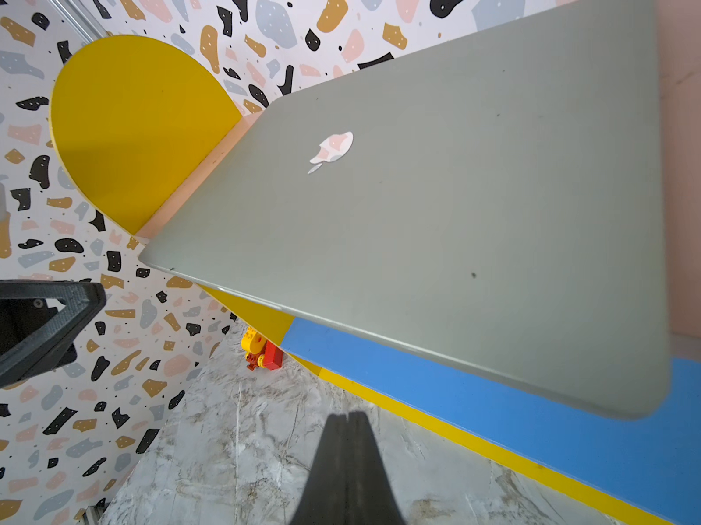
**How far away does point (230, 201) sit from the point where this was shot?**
0.222 meters

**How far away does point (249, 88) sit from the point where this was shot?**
0.488 meters

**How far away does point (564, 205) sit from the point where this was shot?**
0.100 meters

